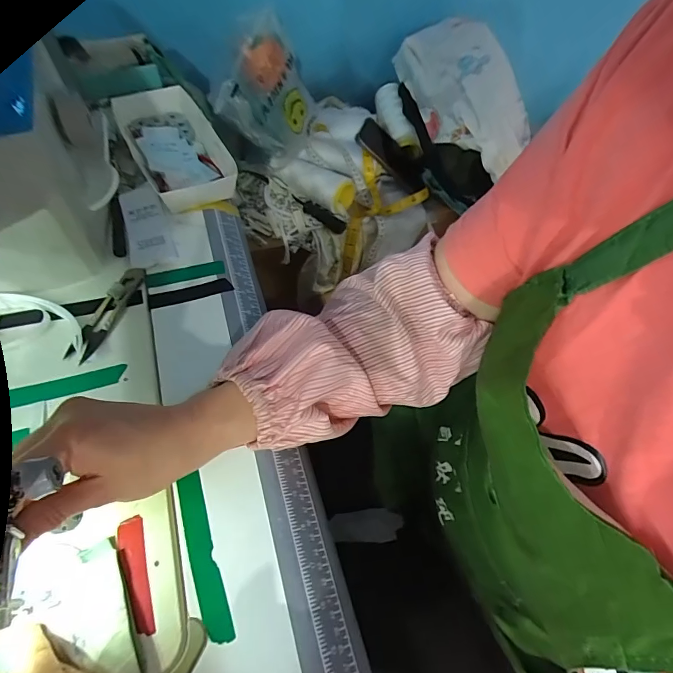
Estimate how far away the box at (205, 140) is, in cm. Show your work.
Opposite edges: (140, 92), (212, 205)
Real span: about 15.5 cm
Apparent span = sqrt((212 - 140)^2 + (205 - 92)^2) = 134 px
Focal length: about 410 px
Depth = focal length * real span / apparent span = 410 * 15.5 / 134 = 47.4 cm
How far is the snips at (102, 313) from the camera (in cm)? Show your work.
Opposite edges: (145, 270), (79, 361)
Real span: about 10.2 cm
Apparent span = sqrt((145 - 79)^2 + (361 - 270)^2) = 112 px
Depth = focal length * real span / apparent span = 410 * 10.2 / 112 = 37.3 cm
